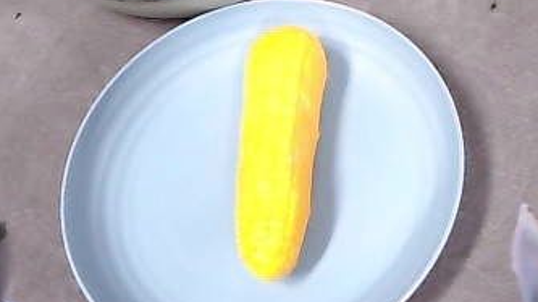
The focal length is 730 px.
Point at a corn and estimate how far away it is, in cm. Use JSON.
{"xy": [286, 70], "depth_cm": 36.4}
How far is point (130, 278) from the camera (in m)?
0.361
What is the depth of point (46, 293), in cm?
37.6
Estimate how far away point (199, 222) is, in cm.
37.1
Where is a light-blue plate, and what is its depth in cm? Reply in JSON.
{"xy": [151, 163], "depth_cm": 39.6}
